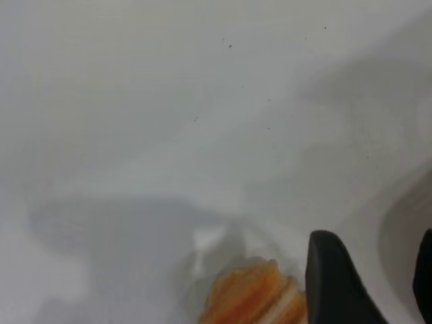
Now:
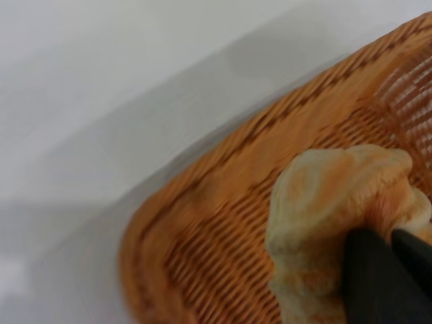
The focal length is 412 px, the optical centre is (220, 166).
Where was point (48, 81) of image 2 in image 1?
[286, 33]
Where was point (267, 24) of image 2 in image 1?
out of view
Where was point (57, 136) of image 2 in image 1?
[292, 86]
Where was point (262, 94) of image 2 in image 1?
out of view
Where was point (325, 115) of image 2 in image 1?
out of view
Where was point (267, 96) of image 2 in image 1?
out of view
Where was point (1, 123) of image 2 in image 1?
[245, 68]
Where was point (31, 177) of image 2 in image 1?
[267, 123]
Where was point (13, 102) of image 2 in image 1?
[256, 50]
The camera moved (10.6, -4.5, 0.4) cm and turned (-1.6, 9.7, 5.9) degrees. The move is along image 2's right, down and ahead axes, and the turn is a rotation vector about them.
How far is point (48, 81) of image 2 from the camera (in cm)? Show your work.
In image 1: (286, 33)
Lens distortion: small
Corrected for the turn = (286, 33) rotated by (1.6, -9.7, -5.9) degrees = (202, 19)
Shift in x = 202 − 48 = 154 px
Pixels from centre = 202 − 220 = -18 px
Depth = (focal length × move right − pixels from centre × move ahead) ÷ shift = (412 × 10.6 − (-18) × 0.4) ÷ 154 = (4367.2 − (-7.2)) ÷ 154 = 4374.4 ÷ 154 = 28.4 cm
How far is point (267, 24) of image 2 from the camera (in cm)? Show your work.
In image 1: out of view, so can't triangulate
Depth ≈ 35.9 cm
